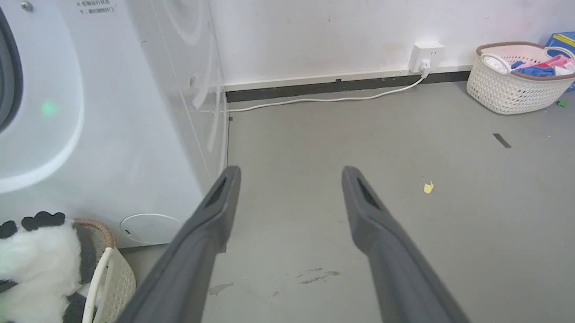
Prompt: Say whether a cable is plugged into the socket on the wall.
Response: Yes, a white cable is.

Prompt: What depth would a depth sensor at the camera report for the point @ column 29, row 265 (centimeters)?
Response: 32.2 cm

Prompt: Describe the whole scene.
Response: A gripper with two dark grey fingers is open over a grey floor, with a white front-loading machine on the left and a white wall behind. A cable runs along the floor to a socket on the wall, and there is a basket of items at the upper right and another holding something fluffy at the lower left. A small yellow scrap and a few dark marks are on the floor.

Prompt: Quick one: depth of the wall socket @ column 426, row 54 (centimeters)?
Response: 85.4 cm

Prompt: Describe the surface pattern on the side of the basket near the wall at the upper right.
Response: Its pale side is covered in a pattern of small holes, like a woven lattice.

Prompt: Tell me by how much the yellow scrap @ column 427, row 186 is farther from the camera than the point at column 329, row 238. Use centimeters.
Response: 8.7 cm

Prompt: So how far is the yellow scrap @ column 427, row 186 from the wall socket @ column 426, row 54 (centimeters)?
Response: 48.9 cm

